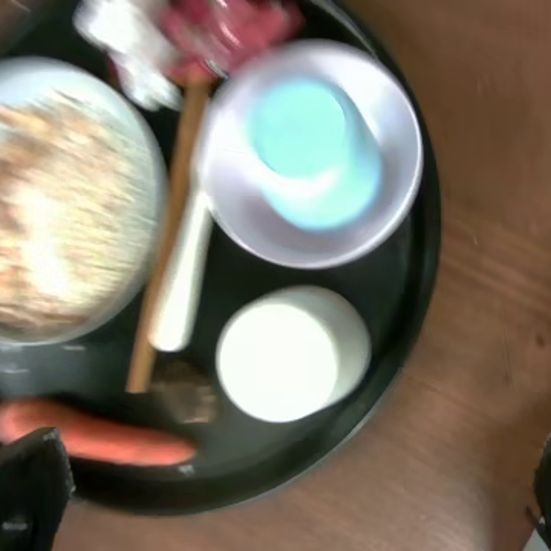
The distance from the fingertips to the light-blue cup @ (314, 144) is 17 cm.
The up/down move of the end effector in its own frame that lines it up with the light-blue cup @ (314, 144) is 3 cm up.
